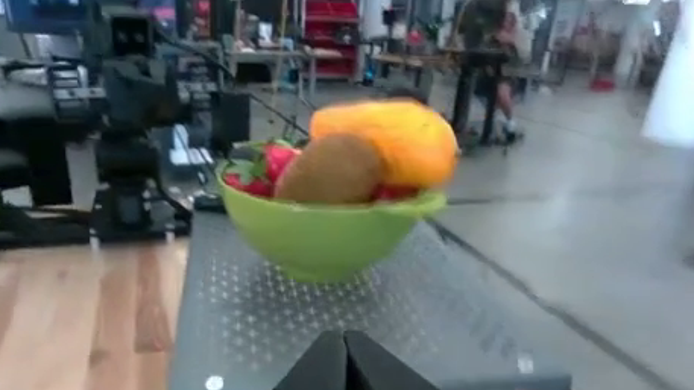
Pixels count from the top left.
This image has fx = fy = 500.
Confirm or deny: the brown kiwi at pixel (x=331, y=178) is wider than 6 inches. No
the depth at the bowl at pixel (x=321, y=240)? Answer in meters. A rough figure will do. About 0.31 meters
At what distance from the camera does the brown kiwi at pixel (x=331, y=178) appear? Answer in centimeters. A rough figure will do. About 30 centimeters
